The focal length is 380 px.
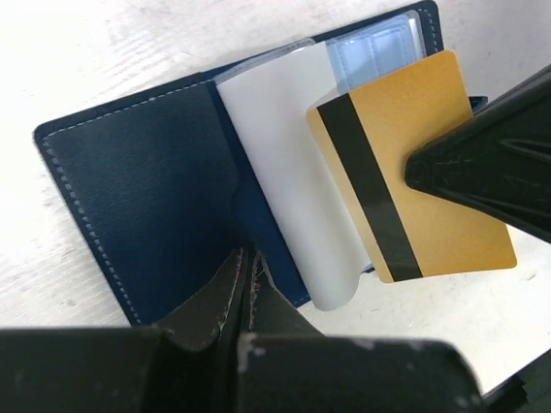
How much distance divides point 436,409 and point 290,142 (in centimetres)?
11.8

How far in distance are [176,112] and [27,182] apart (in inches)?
2.23

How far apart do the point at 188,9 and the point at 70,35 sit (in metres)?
0.040

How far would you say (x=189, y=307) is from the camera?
8.9cm

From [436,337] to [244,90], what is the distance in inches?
6.34

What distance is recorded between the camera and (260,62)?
0.444ft

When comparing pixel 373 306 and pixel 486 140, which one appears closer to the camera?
pixel 486 140

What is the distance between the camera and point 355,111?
0.456ft

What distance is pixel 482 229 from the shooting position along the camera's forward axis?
142 mm

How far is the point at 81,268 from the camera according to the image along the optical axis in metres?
0.139

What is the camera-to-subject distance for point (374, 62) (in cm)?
14.9

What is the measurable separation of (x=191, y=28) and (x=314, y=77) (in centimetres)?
4.7

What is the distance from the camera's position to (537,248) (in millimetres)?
211

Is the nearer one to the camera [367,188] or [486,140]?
[486,140]

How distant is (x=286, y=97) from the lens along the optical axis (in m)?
0.137

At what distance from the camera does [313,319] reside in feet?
0.578

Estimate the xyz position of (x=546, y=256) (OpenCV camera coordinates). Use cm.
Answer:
(15.0, 2.8, 21.4)

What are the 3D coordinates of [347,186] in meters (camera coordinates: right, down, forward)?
(0.029, -0.008, 0.154)

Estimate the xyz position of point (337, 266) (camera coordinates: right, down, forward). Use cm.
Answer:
(2.5, 2.4, 15.6)

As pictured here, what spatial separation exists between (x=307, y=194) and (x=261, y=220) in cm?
2.2

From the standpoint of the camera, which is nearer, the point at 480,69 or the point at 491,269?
the point at 491,269

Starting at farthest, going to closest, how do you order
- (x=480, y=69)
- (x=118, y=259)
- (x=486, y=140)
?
(x=480, y=69) > (x=118, y=259) > (x=486, y=140)

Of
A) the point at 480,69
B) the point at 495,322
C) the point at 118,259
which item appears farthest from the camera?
the point at 495,322
